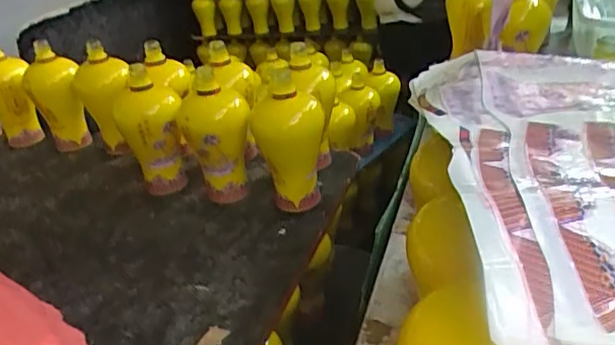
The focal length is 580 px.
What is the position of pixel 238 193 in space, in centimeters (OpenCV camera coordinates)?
(-10.8, 3.3, 91.3)

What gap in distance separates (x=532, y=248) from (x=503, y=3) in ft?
1.568

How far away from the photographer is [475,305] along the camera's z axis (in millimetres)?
319

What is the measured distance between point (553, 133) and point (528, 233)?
5.57 inches

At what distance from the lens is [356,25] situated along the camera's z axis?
1.822 metres

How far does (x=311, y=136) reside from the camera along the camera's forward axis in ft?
2.587

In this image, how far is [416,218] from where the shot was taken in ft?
1.534

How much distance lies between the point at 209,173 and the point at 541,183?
58.5 cm

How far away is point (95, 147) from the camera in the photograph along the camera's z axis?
3.687ft

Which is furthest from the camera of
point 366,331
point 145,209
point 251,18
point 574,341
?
point 251,18

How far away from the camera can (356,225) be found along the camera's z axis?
144.3cm

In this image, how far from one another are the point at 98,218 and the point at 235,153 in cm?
24.7

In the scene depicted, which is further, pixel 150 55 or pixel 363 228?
pixel 363 228

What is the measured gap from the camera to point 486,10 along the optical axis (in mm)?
888

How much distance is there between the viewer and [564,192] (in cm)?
35.0

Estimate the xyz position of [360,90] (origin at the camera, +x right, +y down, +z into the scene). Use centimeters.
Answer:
(12.1, -18.5, 131.1)

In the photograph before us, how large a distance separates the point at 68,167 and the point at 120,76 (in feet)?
0.712

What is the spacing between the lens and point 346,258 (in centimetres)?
115.7

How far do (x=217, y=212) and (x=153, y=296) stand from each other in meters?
0.199

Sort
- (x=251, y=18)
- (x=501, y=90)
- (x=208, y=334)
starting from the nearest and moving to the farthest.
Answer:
(x=501, y=90) < (x=208, y=334) < (x=251, y=18)

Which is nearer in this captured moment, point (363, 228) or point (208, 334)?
point (208, 334)

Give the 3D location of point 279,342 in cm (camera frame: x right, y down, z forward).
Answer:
(-3.7, 22.4, 76.0)

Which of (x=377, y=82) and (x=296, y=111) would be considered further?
(x=377, y=82)
